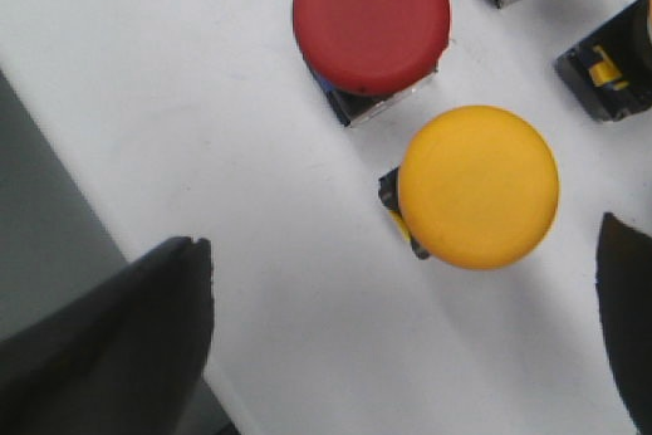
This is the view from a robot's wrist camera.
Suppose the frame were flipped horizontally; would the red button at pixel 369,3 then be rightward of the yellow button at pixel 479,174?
yes
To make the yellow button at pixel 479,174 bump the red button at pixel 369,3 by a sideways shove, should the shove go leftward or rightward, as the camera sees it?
leftward
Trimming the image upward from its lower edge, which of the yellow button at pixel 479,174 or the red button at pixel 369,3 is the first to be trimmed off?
the yellow button
